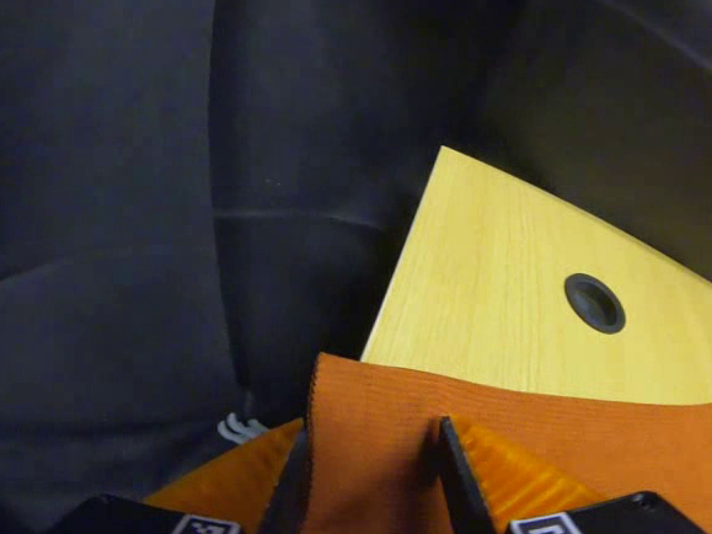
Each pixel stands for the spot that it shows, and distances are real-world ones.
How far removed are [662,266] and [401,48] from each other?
0.999 feet

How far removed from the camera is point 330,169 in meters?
0.337

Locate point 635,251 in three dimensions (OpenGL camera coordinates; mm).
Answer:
(238, 15, -276)

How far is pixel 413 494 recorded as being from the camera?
0.103 m

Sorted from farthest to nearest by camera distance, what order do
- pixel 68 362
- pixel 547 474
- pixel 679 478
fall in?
pixel 68 362, pixel 679 478, pixel 547 474

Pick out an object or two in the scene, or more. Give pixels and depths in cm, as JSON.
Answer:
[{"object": "sleeve", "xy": [553, 432], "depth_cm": 13.1}]

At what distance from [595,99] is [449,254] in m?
0.177

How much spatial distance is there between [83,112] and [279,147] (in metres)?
0.168

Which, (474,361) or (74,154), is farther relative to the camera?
(74,154)

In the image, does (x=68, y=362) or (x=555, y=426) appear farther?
(x=68, y=362)

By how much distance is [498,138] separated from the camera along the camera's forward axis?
281mm

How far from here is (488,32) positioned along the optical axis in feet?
0.698

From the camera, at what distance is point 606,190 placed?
0.902ft

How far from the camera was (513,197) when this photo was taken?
273 mm

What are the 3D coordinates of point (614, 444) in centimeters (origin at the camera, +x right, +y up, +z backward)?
(11.1, -9.0, -12.8)

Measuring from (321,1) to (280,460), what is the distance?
0.302 metres

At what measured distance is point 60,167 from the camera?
21.0cm

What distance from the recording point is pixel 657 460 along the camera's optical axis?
12.4 cm
